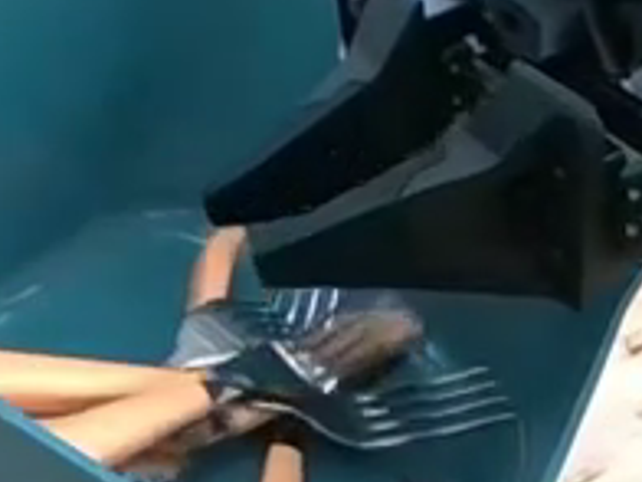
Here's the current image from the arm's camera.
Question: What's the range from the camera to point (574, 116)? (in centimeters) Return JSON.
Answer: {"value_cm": 24.7}

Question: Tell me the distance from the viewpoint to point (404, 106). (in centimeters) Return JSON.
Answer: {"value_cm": 29.0}

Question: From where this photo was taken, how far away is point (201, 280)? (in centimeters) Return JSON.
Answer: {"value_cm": 36.8}

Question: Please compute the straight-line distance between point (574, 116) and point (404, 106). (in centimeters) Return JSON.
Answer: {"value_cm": 5.4}

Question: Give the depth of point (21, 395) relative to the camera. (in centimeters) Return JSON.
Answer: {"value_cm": 27.6}

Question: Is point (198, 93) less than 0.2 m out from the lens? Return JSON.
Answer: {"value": false}

